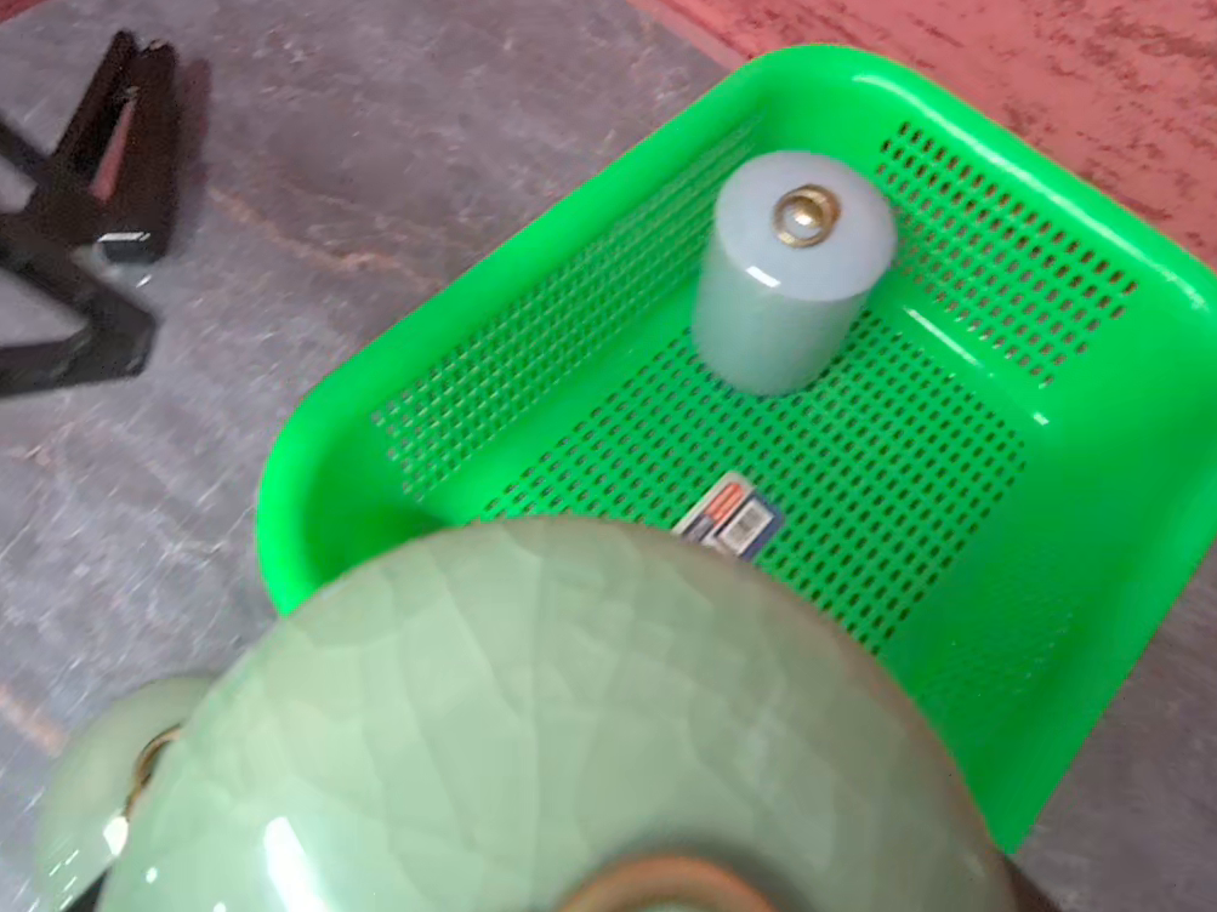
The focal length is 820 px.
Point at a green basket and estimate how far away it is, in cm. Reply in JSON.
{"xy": [1007, 469], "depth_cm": 41.4}
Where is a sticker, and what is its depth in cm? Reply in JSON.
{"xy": [732, 520], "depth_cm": 39.3}
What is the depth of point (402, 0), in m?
0.569
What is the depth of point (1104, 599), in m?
0.289
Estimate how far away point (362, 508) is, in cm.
34.0
